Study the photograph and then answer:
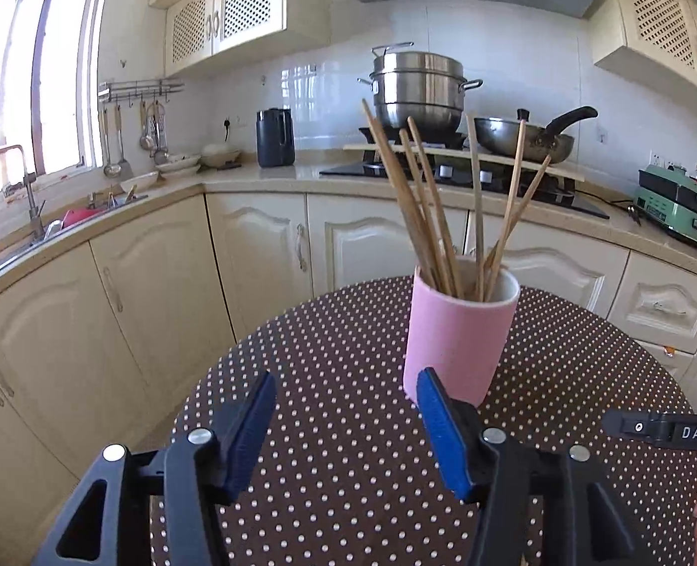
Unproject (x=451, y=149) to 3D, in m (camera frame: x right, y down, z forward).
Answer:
(0.265, -0.347, 0.712)

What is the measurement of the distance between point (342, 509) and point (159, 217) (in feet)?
2.96

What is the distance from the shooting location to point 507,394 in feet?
0.81

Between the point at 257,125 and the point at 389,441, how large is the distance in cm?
114.6

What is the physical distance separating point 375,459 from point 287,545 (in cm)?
9.2

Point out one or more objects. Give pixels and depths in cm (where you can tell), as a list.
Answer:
- round brown polka-dot table (332, 354): 30.7 cm
- steel pot (420, 92): 71.0 cm
- sink (43, 229)
- pan (531, 139): 60.8 cm
- pink cup (460, 334): 19.4 cm

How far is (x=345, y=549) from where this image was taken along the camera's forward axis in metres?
0.14

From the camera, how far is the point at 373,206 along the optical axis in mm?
718

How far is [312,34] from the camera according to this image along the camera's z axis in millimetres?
921

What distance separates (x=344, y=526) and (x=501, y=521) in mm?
157

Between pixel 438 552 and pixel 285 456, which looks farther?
pixel 285 456

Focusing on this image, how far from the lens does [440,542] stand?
0.14 m

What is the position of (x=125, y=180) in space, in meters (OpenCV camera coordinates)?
(-1.004, -0.480, 1.067)

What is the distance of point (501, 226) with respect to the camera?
60.3 cm

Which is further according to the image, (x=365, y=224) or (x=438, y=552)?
(x=365, y=224)

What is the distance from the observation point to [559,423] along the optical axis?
208 millimetres

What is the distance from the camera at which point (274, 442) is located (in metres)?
0.21

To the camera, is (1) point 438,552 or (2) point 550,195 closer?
(1) point 438,552
